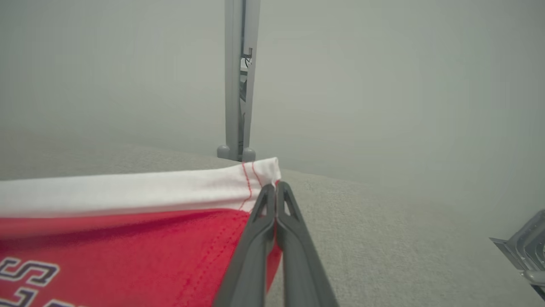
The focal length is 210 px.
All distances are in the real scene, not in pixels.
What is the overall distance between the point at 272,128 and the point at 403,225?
406mm

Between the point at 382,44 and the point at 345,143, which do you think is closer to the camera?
the point at 382,44

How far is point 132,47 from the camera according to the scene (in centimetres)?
50.3

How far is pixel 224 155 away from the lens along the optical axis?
2.077ft

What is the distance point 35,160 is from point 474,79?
31.54 inches

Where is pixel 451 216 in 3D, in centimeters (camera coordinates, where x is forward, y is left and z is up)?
(29.2, -25.5, -6.5)

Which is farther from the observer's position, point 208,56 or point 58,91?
point 58,91

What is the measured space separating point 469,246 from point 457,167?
0.423 meters

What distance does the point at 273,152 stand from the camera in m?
0.619

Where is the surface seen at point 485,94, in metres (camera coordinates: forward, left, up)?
(0.456, -0.483, 0.173)

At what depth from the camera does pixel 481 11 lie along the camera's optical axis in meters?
0.381

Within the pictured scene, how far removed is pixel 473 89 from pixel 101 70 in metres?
0.914

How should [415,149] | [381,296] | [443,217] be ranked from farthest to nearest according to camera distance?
[415,149]
[443,217]
[381,296]

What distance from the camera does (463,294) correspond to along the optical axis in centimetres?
18.7

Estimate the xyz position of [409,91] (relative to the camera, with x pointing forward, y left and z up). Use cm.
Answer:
(47.9, -31.7, 18.3)

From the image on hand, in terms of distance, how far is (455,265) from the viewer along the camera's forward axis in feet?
0.702

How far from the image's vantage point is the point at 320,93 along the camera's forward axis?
511mm

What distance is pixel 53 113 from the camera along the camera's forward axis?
0.629m

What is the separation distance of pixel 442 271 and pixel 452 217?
0.125m

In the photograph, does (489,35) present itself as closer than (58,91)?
Yes

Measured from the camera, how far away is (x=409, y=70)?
17.95 inches

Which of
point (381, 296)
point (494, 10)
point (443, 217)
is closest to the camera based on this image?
point (381, 296)

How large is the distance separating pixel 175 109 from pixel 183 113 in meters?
0.023
